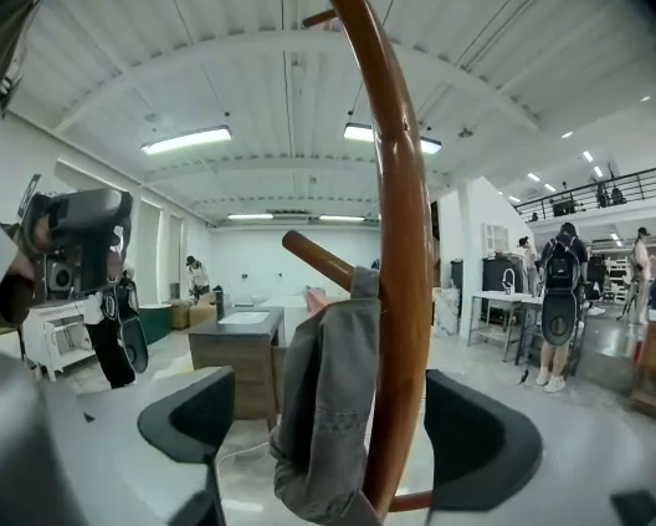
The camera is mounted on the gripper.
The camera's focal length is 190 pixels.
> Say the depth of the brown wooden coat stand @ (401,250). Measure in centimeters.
10.2
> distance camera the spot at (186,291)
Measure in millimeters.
4038
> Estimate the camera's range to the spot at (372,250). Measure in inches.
189.2
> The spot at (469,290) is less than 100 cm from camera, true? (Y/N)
N
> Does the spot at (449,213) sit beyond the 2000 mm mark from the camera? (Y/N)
Y
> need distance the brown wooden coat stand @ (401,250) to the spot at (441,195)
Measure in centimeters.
440.3
